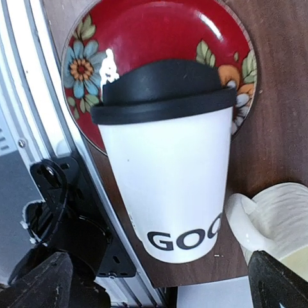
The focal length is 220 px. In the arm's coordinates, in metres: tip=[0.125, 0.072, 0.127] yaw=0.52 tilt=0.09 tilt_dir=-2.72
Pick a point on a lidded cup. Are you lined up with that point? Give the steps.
Lidded cup: at (169, 173)
Where the gripper would land: (165, 213)
Error right in the picture ≈ 0.003 m
Error up in the picture ≈ 0.029 m
Picture right, in the arm's axes = (cos(yaw), sin(yaw)) = (cos(0.52), sin(0.52)) = (0.868, 0.497)
Picture up, in the arm's axes = (-sin(yaw), cos(yaw)) = (-0.497, 0.868)
Move = error right × picture right + error up × picture up = 0.003 × (0.868, 0.497) + 0.029 × (-0.497, 0.868) = (-0.012, 0.027) m
New position = tip + move = (0.125, 0.072) + (-0.012, 0.027) = (0.113, 0.099) m
Distance to move = √((-0.012)² + 0.027²) = 0.030 m
Lined up (within 0.02 m)? 0.030 ≥ 0.02, so no
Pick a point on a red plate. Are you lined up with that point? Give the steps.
Red plate: at (140, 35)
Where the gripper would land: (165, 213)
Error right in the picture ≈ -0.022 m
Error up in the picture ≈ 0.111 m
Picture right, in the arm's axes = (cos(yaw), sin(yaw)) = (cos(0.52), sin(0.52)) = (0.868, 0.497)
Picture up, in the arm's axes = (-sin(yaw), cos(yaw)) = (-0.497, 0.868)
Move = error right × picture right + error up × picture up = -0.022 × (0.868, 0.497) + 0.111 × (-0.497, 0.868) = (-0.074, 0.085) m
New position = tip + move = (0.125, 0.072) + (-0.074, 0.085) = (0.051, 0.157) m
Distance to move = √((-0.074)² + 0.085²) = 0.113 m
Lined up (within 0.02 m)? 0.113 ≥ 0.02, so no
